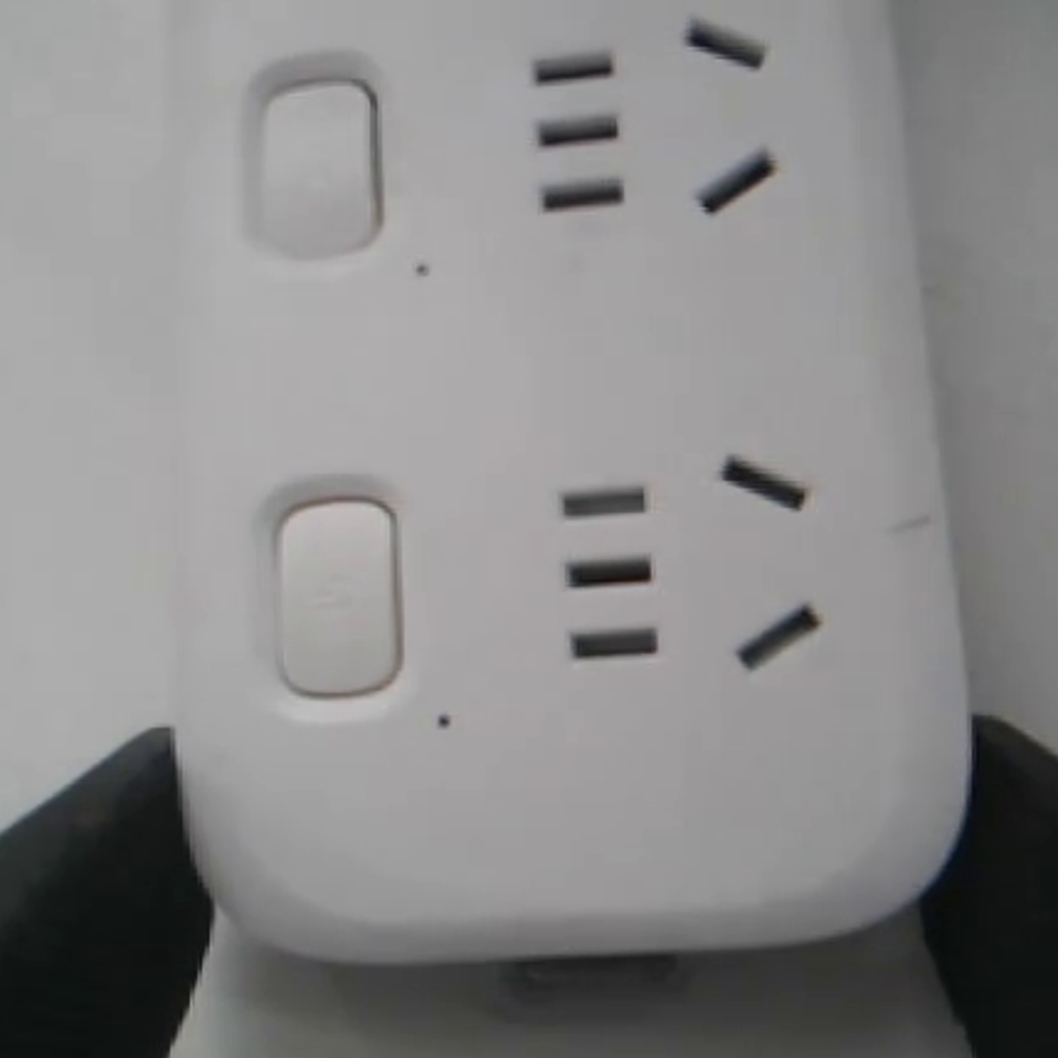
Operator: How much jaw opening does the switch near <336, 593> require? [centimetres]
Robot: approximately 1.1 cm
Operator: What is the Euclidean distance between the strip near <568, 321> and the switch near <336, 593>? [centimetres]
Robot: approximately 3.1 cm
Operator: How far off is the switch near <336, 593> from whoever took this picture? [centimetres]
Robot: approximately 10.5 cm
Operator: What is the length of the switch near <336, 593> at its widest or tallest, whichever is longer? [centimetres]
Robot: approximately 1.7 cm
